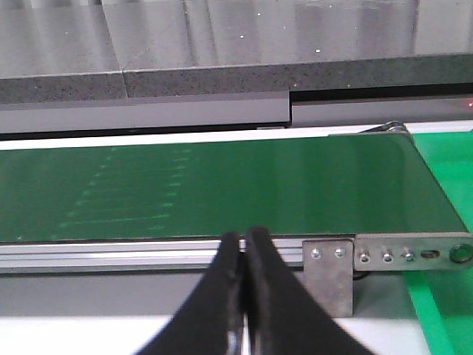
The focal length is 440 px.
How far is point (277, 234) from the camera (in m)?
0.30
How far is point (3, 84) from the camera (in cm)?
60.2
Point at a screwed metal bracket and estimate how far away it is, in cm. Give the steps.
Location: (328, 258)
Endpoints: (305, 278), (352, 278)
Size in pixels = 352 − 305 = 47 px
Physical size ≈ 3.2 cm
Distance = focal length × physical size / size in pixels = 440 × 3.2 / 47 = 30.0 cm
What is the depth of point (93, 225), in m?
0.33
